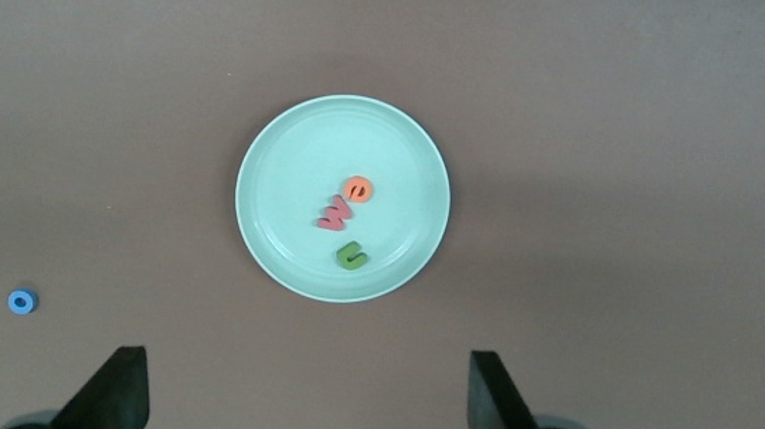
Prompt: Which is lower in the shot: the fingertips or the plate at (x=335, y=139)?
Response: the fingertips

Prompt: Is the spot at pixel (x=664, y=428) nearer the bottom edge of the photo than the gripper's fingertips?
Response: yes

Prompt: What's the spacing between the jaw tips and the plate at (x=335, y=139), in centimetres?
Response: 36.1 centimetres

